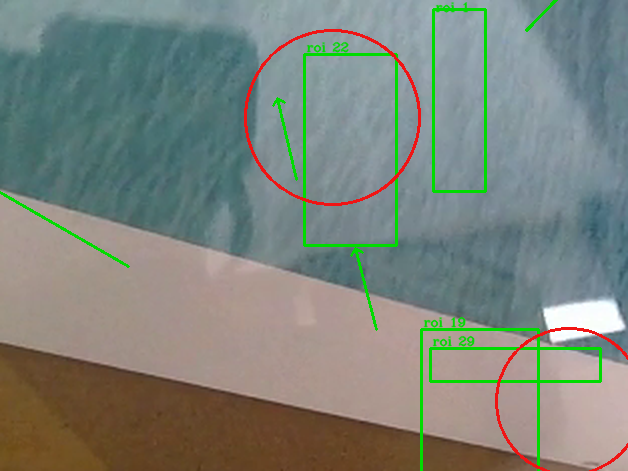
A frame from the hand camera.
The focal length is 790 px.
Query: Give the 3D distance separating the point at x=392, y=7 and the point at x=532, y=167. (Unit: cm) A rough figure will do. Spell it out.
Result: Three centimetres.
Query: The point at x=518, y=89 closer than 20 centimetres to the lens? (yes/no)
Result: Yes.
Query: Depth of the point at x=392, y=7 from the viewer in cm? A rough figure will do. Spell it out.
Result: Ten centimetres.
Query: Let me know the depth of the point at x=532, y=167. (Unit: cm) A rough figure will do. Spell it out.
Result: Eleven centimetres.
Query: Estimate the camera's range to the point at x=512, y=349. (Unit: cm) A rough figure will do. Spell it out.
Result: Eleven centimetres.
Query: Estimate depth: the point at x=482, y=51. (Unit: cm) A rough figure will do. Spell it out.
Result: Eleven centimetres.
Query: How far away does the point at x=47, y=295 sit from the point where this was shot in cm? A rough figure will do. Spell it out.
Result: Nine centimetres.
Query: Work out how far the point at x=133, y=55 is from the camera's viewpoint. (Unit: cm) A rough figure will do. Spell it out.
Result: Nine centimetres.
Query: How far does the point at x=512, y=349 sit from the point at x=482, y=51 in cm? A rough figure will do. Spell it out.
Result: Four centimetres.
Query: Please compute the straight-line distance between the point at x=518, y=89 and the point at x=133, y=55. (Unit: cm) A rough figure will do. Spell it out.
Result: Five centimetres.
